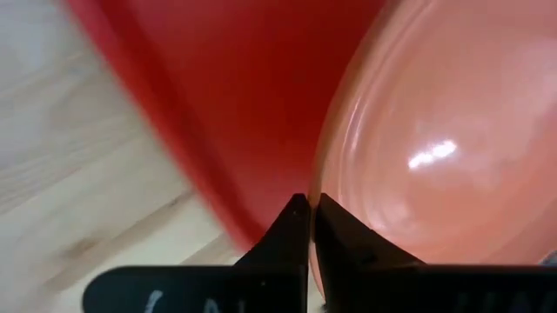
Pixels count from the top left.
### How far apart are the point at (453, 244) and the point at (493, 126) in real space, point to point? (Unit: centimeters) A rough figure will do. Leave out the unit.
7

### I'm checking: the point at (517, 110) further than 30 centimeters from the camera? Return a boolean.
false

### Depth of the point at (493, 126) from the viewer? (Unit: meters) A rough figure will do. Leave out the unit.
0.13

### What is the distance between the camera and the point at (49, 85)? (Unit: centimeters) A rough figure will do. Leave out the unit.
13

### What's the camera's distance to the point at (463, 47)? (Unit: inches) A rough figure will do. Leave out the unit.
4

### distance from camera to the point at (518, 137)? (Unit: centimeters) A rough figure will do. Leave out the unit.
13

